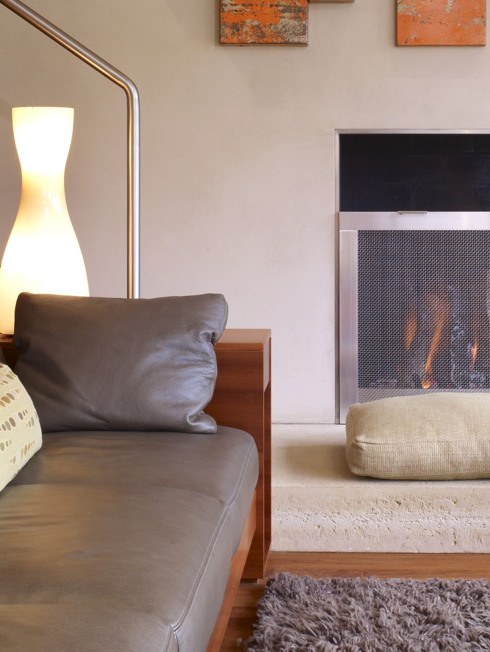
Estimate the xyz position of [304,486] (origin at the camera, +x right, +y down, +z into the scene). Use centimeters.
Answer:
(19, 50, 304)

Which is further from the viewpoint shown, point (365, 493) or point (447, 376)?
point (447, 376)

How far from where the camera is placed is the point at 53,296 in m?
2.43

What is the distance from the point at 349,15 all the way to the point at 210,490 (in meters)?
2.29

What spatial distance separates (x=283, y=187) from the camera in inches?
145

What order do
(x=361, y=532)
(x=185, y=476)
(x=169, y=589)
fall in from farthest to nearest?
(x=361, y=532)
(x=185, y=476)
(x=169, y=589)

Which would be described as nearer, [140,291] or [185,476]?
[185,476]

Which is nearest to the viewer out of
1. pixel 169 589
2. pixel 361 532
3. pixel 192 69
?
pixel 169 589

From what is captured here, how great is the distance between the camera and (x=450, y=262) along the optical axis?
11.9 ft

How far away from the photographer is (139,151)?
11.7ft

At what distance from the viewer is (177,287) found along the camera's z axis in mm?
3783

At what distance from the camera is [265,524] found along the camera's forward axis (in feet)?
8.51

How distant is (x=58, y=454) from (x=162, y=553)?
0.59 meters

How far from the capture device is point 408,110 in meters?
3.58

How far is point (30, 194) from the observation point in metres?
2.95

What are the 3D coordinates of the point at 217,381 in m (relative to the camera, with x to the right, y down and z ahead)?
(-0.07, 0.14, 2.45)

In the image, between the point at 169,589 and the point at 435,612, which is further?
the point at 435,612

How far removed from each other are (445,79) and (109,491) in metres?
2.36

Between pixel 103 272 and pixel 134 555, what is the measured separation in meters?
2.39

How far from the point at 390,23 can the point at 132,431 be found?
6.81 feet

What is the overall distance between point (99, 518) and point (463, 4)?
8.55 feet

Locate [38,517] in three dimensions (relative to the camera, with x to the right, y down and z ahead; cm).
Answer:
(-35, 32, 171)

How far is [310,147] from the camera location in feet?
11.9
